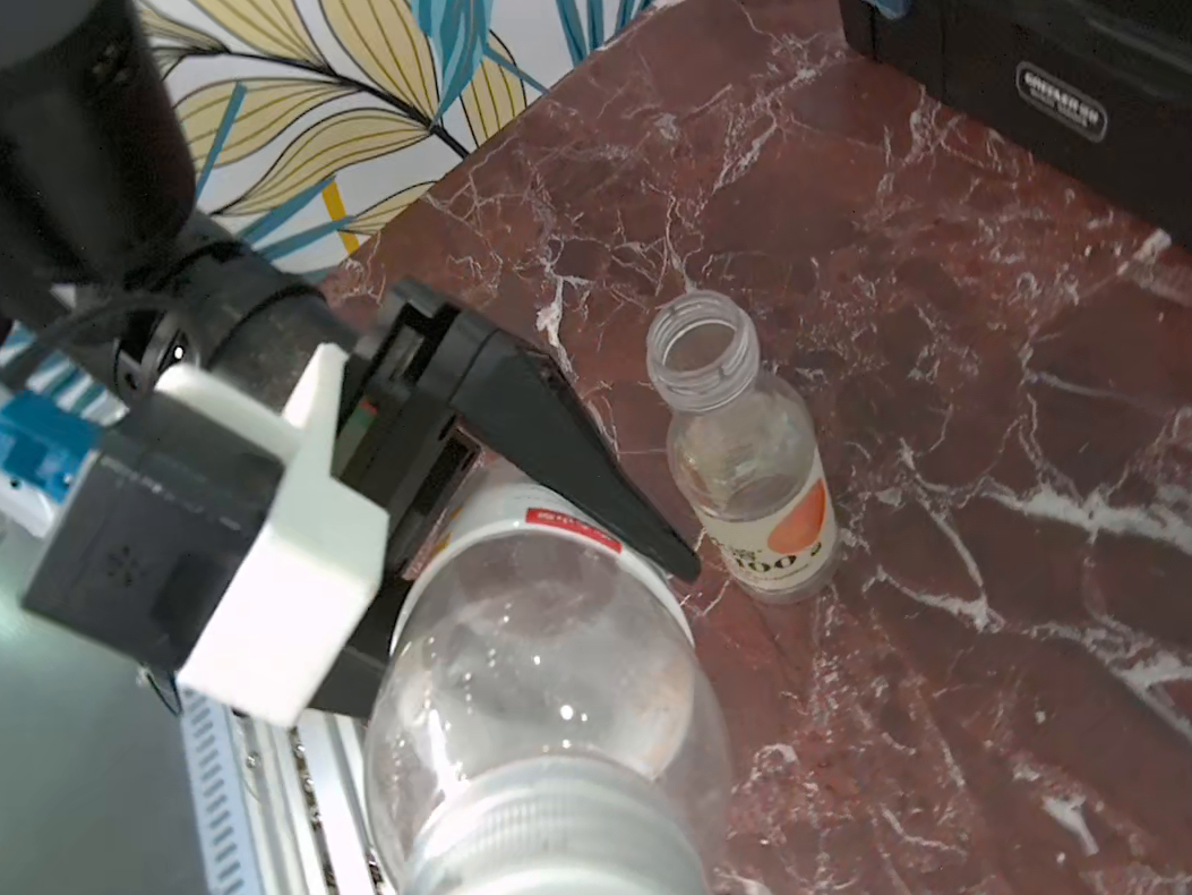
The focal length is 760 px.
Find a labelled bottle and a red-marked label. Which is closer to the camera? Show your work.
Labelled bottle: at (746, 462), depth ~ 31.2 cm
Red-marked label: at (542, 513), depth ~ 17.0 cm
Depths: 17.0 < 31.2
Closer to the camera: red-marked label
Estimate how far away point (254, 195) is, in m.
0.72
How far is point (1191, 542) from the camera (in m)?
0.36
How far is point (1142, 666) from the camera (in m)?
0.35
